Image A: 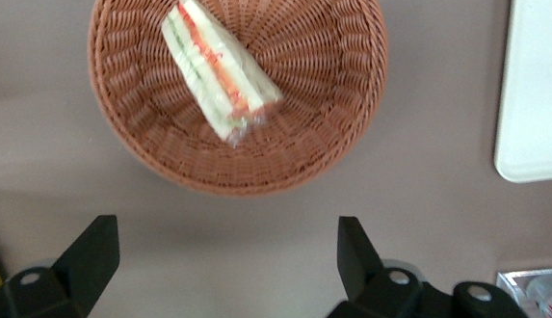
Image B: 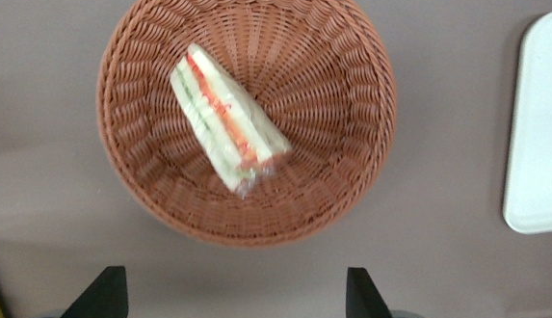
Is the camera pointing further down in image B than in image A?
no
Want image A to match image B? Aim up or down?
up
